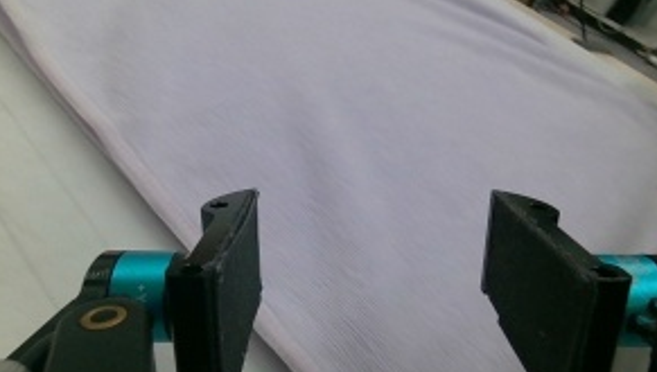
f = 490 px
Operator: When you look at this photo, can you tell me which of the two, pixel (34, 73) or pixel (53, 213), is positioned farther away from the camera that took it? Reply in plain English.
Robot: Comparing pixel (53, 213) and pixel (34, 73), the more distant object is pixel (34, 73).
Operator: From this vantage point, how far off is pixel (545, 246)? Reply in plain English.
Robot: From where the picture was taken, pixel (545, 246) is about 7.9cm away.
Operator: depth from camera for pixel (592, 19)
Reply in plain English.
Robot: Pixel (592, 19) lies at roughly 298.4cm from the camera.
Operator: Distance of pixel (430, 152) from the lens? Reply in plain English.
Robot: Along the camera's viewing axis, pixel (430, 152) is 23.2cm out.
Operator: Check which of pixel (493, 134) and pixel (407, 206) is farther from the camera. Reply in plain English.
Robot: Of the pair pixel (493, 134) and pixel (407, 206), the one farther out is pixel (493, 134).
